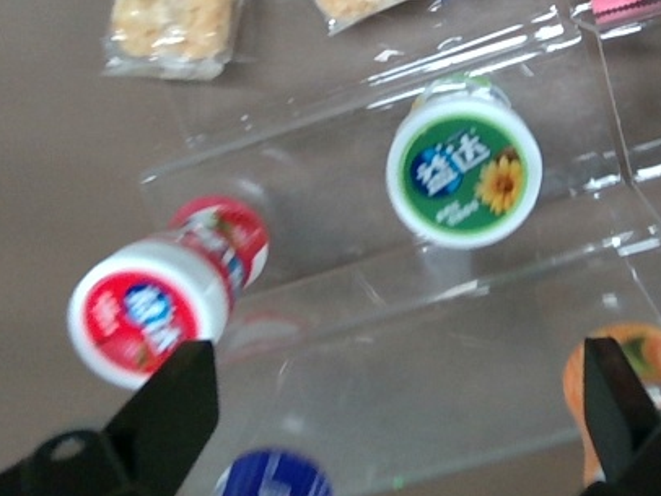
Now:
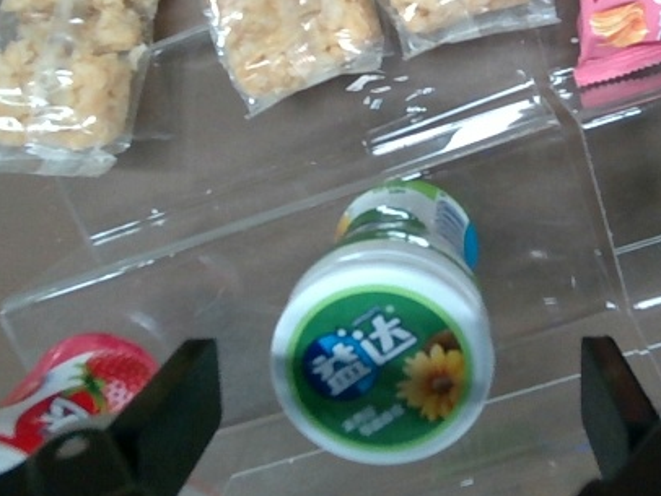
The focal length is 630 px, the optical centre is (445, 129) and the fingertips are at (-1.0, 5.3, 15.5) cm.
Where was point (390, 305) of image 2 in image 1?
[473, 128]
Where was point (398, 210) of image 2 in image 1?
[463, 87]
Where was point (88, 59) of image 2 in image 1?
out of view
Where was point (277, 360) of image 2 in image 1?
[392, 168]
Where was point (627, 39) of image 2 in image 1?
out of view
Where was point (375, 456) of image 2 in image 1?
[456, 239]
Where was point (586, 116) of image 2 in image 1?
[602, 28]
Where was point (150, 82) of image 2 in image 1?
[245, 10]
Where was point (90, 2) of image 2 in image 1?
out of view
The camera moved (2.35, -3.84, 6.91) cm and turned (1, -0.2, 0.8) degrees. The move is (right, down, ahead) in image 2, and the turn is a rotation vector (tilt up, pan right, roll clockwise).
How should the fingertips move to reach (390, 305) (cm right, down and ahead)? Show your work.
Match in image 1: (473, 128)
Lens distortion: small
Without the rotation = (473, 128) rotated by (-1, 0.2, -0.8) degrees = (475, 139)
Parallax in y = 139 − 305 = -166 px
Pixels from centre = 139 − 129 = 10 px
Depth = (focal length × move down − pixels from centre × move ahead) ÷ parallax = (630 × (-3.84) − 10 × 6.91) ÷ (-166) = (-2419.2 − 69.1) ÷ (-166) = -2488.3 ÷ (-166) = 15.0 cm
Right of the camera = (x − centre x) × depth ÷ focal length = (390 − 445) × 15.0 ÷ 630 = -1.3 cm
Down from the camera = (y − centre y) × depth ÷ focal length = (305 − 129) × 15.0 ÷ 630 = 4.2 cm
Offset = (right, down, depth) − fingertips = (-1.3, 4.2, 15.0) − (-1.0, 5.3, 15.5) = (-0.3, -1.1, -0.5) cm
Between the fingers? maybe
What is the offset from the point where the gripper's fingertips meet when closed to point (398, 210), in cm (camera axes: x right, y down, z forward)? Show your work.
Match in image 1: (463, 87)
Lens distortion: small
Without the rotation = (463, 87) rotated by (-1, 0.2, -0.8) degrees = (465, 98)
Parallax in y = 98 − 210 = -112 px
Pixels from centre = 98 − 129 = -31 px
Depth = (focal length × move down − pixels from centre × move ahead) ÷ parallax = (630 × (-3.84) − (-31) × 6.91) ÷ (-112) = (-2419.2 − (-214.21)) ÷ (-112) = -2204.99 ÷ (-112) = 19.7 cm
Right of the camera = (x − centre x) × depth ÷ focal length = (398 − 445) × 19.7 ÷ 630 = -1.5 cm
Down from the camera = (y − centre y) × depth ÷ focal length = (210 − 129) × 19.7 ÷ 630 = 2.5 cm
Offset = (right, down, depth) − fingertips = (-1.5, 2.5, 19.7) − (-1.0, 5.3, 15.5) = (-0.5, -2.8, 4.2) cm
Between the fingers? no
